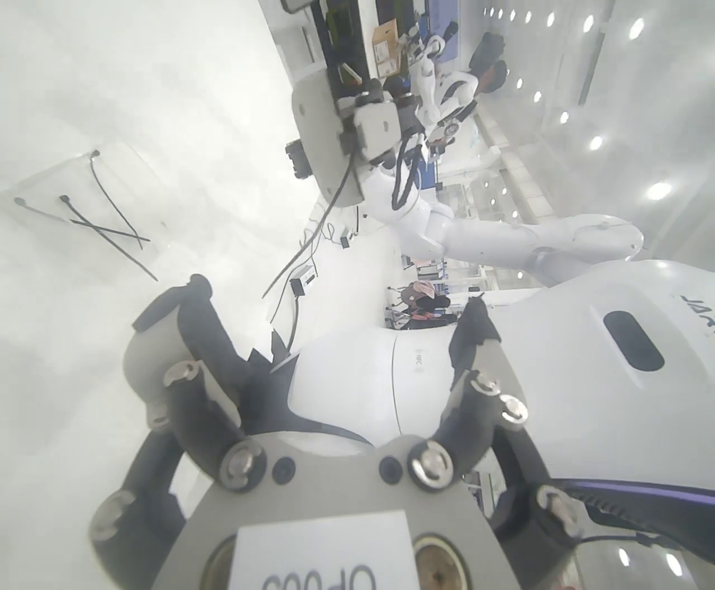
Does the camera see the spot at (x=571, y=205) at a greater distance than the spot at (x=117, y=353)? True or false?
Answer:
true
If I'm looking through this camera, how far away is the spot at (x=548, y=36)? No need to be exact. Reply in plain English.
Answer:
Along the camera's viewing axis, the spot at (x=548, y=36) is 4.2 meters out.
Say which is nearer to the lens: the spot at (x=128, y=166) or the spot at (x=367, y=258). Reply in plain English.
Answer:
Between the spot at (x=128, y=166) and the spot at (x=367, y=258), the one that comes first in depth is the spot at (x=128, y=166).
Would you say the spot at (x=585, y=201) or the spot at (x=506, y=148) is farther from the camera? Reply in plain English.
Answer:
When the spot at (x=585, y=201) and the spot at (x=506, y=148) are compared by camera distance, the farther is the spot at (x=506, y=148).
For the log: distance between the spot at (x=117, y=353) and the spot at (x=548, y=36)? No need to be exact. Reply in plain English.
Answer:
The direct distance between the spot at (x=117, y=353) and the spot at (x=548, y=36) works out to 7.0 meters.
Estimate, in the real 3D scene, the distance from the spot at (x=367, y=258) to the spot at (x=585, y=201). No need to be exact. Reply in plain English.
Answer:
The distance of the spot at (x=367, y=258) from the spot at (x=585, y=201) is about 3.8 meters.
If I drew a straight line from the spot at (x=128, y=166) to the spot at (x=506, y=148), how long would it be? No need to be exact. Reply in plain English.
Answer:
As the crow flies, the spot at (x=128, y=166) to the spot at (x=506, y=148) is 6.6 meters.
